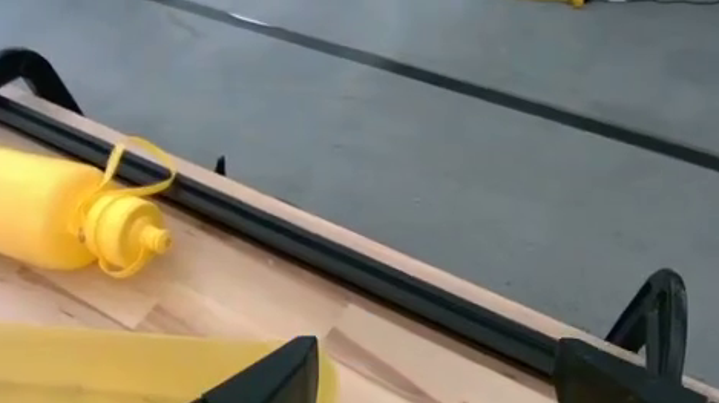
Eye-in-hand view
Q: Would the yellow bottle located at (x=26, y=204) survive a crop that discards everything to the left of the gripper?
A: No
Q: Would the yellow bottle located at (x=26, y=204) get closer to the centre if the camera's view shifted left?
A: Yes
